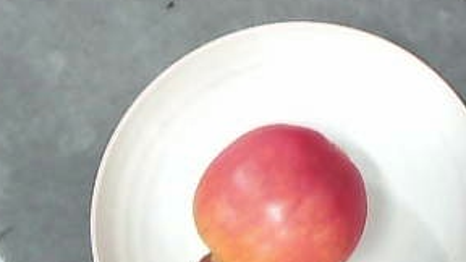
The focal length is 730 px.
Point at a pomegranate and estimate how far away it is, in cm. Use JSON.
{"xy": [282, 198], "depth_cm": 31.2}
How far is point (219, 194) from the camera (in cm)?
32.0
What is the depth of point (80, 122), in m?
0.413
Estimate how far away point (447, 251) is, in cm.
36.5
